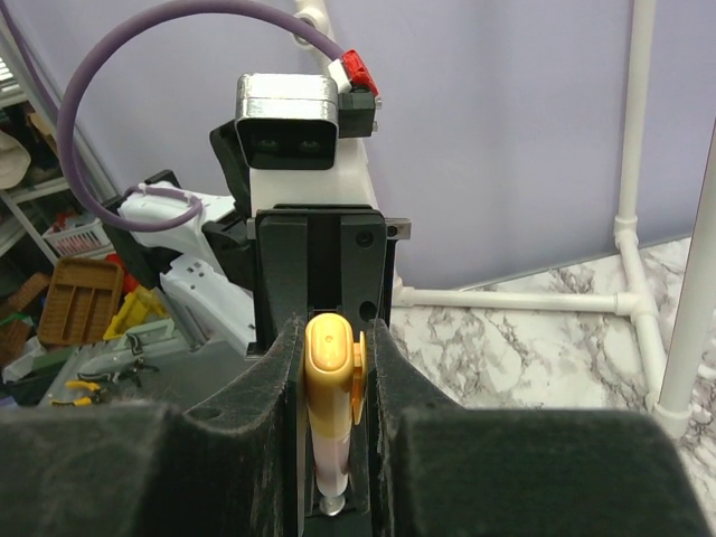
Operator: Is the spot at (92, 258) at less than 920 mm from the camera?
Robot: No
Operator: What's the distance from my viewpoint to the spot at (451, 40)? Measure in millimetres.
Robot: Looks like 572 mm.
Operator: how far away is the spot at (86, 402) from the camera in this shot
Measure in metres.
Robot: Close to 0.738 m.
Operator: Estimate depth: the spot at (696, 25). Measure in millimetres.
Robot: Around 592 mm.
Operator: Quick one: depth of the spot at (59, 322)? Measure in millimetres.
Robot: The spot at (59, 322) sits about 1999 mm away.
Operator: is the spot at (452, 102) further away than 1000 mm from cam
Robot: No
